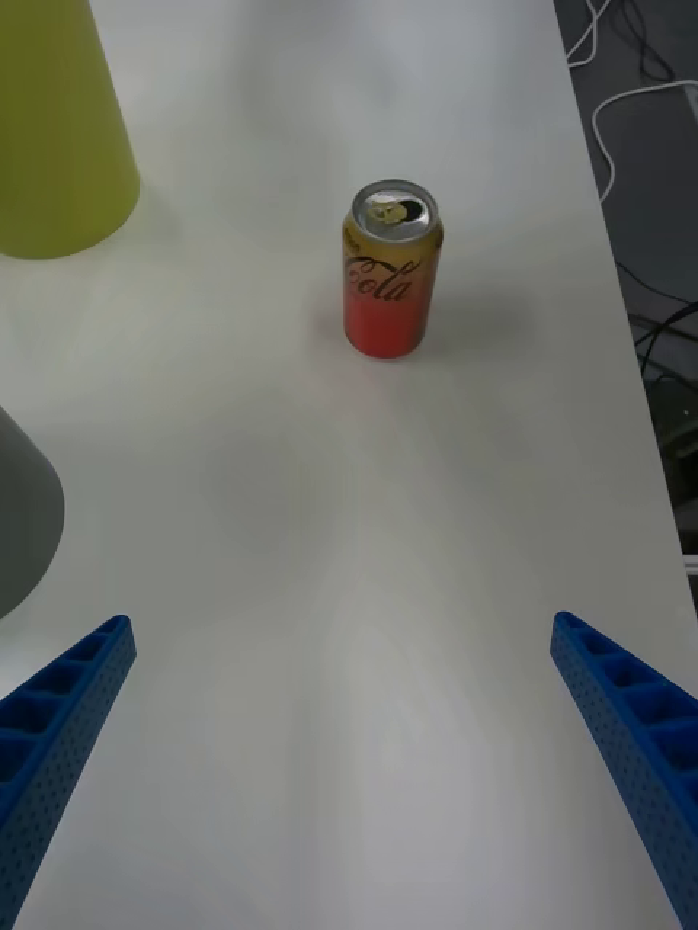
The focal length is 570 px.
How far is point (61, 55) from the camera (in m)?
0.365
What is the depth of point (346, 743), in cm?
33.6
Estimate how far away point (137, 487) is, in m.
0.402
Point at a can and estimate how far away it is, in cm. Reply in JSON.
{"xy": [391, 288], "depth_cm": 36.4}
